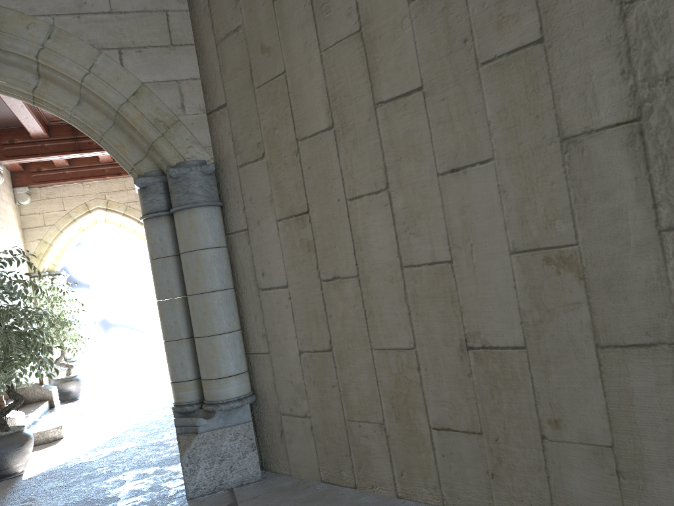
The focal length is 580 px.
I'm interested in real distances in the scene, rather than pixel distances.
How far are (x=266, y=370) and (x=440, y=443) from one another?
1.14 meters

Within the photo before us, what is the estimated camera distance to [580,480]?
6.60ft

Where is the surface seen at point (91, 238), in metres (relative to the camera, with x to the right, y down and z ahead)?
(-4.26, -0.72, 10.13)

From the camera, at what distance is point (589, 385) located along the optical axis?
1.95m

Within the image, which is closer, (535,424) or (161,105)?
(535,424)

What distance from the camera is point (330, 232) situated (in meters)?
2.71

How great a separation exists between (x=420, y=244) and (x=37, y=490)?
2.99 metres

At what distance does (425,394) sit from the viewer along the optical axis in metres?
2.44

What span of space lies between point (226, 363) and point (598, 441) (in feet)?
6.18

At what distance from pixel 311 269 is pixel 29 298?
96.3 inches

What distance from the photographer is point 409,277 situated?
2.42 metres

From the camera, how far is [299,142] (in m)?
2.79

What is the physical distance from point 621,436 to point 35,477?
148 inches

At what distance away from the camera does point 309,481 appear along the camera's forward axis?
3033 millimetres

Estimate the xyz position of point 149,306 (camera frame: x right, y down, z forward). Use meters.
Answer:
(-3.33, 0.47, 10.37)

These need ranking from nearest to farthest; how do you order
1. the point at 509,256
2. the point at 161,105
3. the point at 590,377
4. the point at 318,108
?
the point at 590,377, the point at 509,256, the point at 318,108, the point at 161,105

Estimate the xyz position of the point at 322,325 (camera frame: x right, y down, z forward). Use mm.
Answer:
(-69, 218, 2831)

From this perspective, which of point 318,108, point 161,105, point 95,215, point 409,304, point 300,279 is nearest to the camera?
point 409,304

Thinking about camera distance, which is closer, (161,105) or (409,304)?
(409,304)

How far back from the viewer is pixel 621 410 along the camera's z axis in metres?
1.88

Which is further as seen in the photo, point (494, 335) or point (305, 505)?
point (305, 505)

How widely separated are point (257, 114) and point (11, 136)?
505 centimetres

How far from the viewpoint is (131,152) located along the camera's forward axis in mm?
3214
